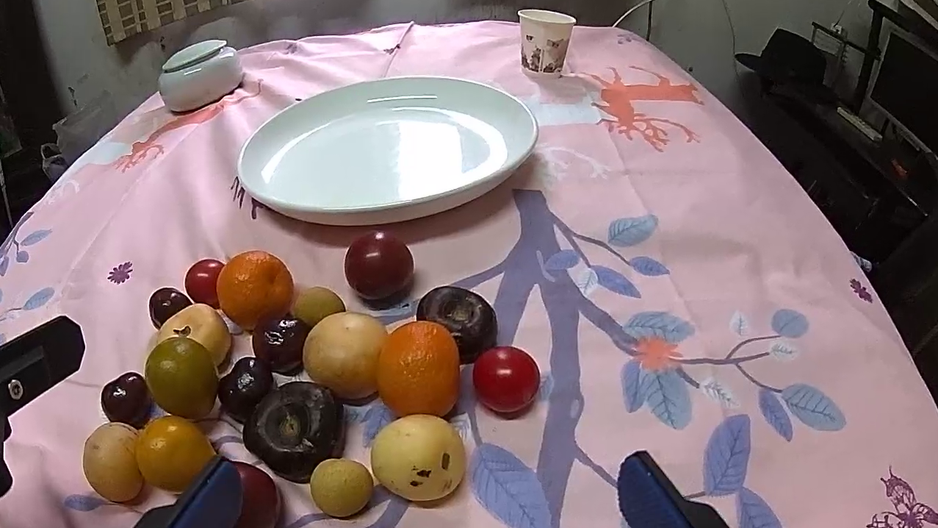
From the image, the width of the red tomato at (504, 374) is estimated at 31 mm.
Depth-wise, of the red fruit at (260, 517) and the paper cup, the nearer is the red fruit.
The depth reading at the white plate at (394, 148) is 382 mm.
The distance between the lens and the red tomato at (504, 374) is 205 mm.
